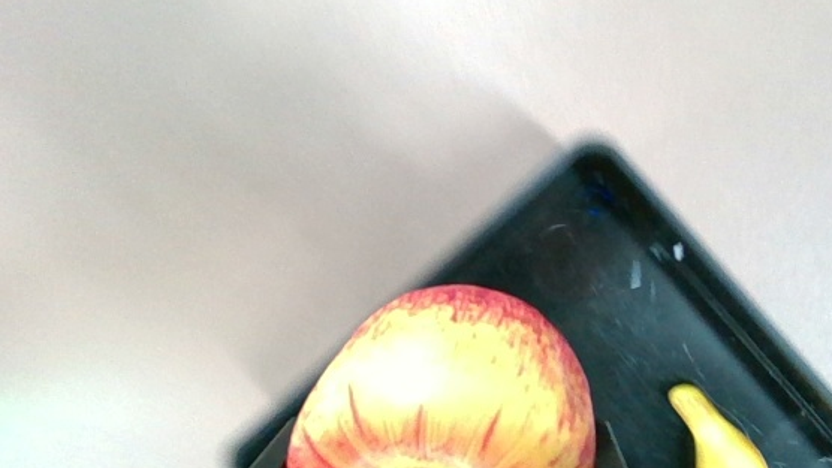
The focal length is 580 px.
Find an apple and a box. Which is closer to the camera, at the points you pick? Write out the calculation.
Apple: pixel (443, 438), depth: about 11.0 cm
Box: pixel (627, 265), depth: about 33.0 cm
Compare the depths: 11.0 < 33.0
Answer: apple
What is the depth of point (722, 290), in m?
0.28
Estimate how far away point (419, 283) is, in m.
0.36
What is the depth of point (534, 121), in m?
0.34
